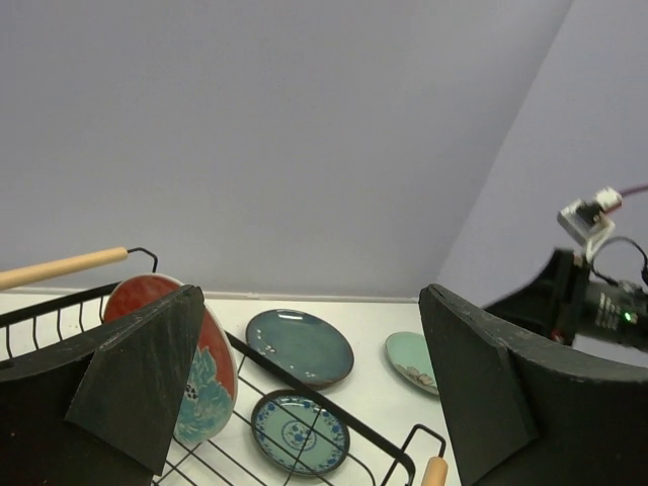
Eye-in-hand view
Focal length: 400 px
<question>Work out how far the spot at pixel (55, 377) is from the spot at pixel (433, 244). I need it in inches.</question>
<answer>Approximately 42.1 inches.</answer>
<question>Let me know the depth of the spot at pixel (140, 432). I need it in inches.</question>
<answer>Approximately 3.9 inches.</answer>
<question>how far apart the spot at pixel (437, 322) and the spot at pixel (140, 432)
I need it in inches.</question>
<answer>Approximately 3.7 inches.</answer>
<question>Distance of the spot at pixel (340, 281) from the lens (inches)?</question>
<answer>Approximately 39.6 inches.</answer>
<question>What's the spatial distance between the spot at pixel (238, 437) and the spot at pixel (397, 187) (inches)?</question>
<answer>Approximately 24.7 inches.</answer>
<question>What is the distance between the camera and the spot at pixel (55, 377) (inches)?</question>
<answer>Approximately 2.7 inches.</answer>
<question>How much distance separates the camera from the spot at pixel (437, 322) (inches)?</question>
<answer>Approximately 5.2 inches.</answer>
